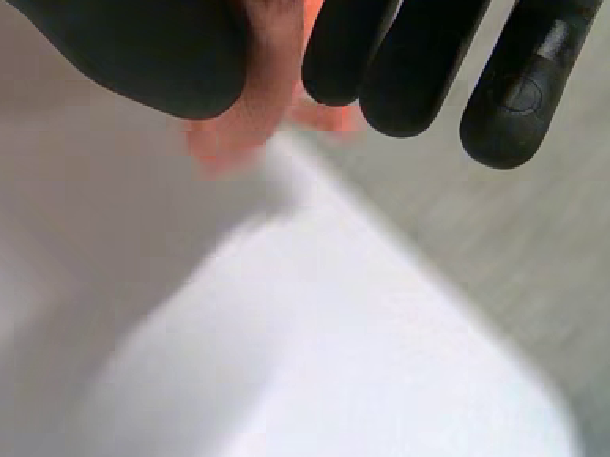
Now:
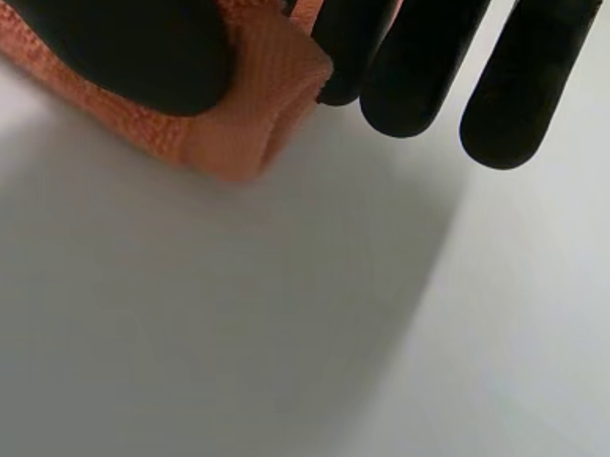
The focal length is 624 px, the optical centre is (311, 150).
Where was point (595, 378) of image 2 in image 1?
out of view
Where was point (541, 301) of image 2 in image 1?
out of view
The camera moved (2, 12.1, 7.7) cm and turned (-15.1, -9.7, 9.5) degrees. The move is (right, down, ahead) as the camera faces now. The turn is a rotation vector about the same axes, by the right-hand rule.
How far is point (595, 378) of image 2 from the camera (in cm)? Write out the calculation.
Same point in image 1: out of view, so can't triangulate
Estimated depth ≈ 15.4 cm
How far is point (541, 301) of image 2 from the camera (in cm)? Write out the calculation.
Same point in image 1: out of view, so can't triangulate
Estimated depth ≈ 16.3 cm
